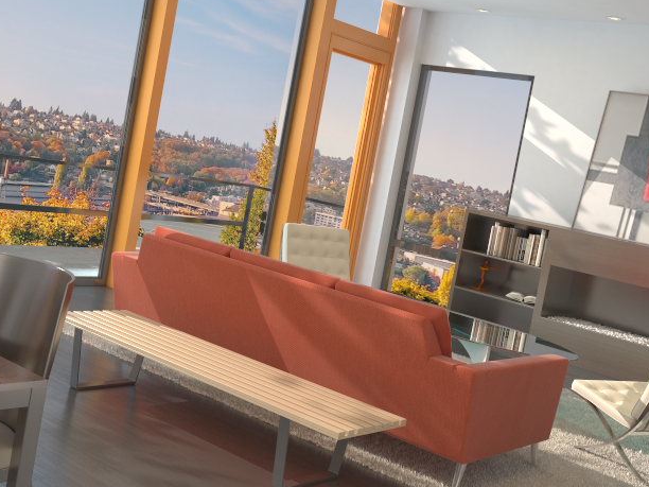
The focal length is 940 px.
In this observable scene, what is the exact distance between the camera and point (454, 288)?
904 centimetres

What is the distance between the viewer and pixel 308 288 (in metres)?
4.74

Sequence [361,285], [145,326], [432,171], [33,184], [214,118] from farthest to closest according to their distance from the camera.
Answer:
[432,171] > [214,118] > [33,184] > [145,326] > [361,285]

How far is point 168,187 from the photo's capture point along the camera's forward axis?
839cm

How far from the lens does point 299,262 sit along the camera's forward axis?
7695 millimetres

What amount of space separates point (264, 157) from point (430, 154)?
77.2 inches

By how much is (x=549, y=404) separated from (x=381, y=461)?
0.95m

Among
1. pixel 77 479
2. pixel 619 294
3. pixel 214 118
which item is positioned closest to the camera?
pixel 77 479

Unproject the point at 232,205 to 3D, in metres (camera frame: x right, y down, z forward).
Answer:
(-0.88, -0.37, 9.05)

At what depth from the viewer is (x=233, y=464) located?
170 inches

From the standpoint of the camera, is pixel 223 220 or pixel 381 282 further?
pixel 381 282

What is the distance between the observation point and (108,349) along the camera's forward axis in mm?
5875

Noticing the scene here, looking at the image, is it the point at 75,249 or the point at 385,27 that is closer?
the point at 75,249

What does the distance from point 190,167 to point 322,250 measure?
156cm

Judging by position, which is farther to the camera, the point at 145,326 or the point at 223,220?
the point at 223,220

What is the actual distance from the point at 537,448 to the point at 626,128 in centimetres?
446

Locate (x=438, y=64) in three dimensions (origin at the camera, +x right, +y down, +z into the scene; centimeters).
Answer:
(123, -193, 1004)

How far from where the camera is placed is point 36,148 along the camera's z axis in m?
7.30

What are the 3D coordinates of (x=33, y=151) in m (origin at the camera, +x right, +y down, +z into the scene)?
(-2.24, -0.71, 7.28)

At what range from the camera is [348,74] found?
387 inches

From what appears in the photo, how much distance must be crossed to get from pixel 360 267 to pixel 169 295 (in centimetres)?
513

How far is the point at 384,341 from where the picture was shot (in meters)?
4.47

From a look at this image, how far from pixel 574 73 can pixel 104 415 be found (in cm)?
614
